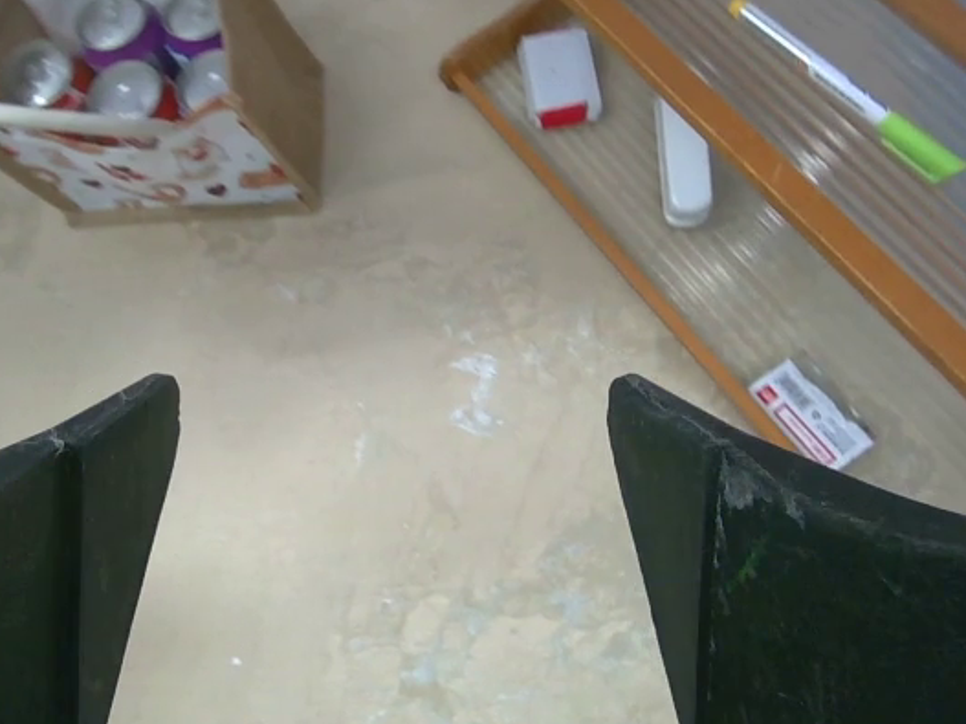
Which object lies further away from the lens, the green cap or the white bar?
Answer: the white bar
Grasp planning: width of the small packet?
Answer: ~0.04 metres
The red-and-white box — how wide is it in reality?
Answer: ~0.06 metres
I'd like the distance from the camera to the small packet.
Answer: ~0.44 metres
